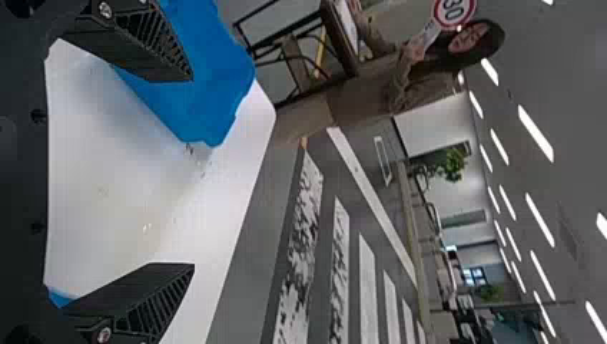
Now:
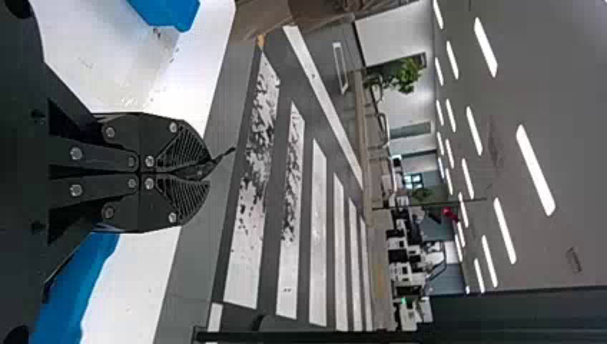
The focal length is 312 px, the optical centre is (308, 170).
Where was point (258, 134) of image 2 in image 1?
[301, 231]
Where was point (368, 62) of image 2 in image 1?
[410, 153]
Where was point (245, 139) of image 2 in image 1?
[287, 238]
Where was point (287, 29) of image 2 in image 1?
[329, 129]
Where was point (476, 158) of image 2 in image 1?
[548, 251]
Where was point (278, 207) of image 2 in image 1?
[323, 313]
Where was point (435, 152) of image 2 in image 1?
[496, 242]
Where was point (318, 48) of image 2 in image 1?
[360, 143]
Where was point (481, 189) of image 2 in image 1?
[564, 290]
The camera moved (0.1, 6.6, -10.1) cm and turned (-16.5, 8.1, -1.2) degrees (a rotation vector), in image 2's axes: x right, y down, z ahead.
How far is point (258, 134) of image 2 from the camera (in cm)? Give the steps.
Same point in image 1: (301, 231)
Lens distortion: small
Without the rotation = (301, 231) rotated by (16.5, -8.1, 1.2) degrees = (256, 140)
Disparity in y = 140 − 134 = 6 px, too small to triangulate
Depth ≈ 265.0 cm
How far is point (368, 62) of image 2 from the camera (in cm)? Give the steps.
Same point in image 1: (410, 153)
Lens distortion: small
Without the rotation = (410, 153) rotated by (16.5, -8.1, 1.2) degrees = (368, 63)
Disparity in y = 63 − 62 = 1 px, too small to triangulate
Depth ≈ 1130.6 cm
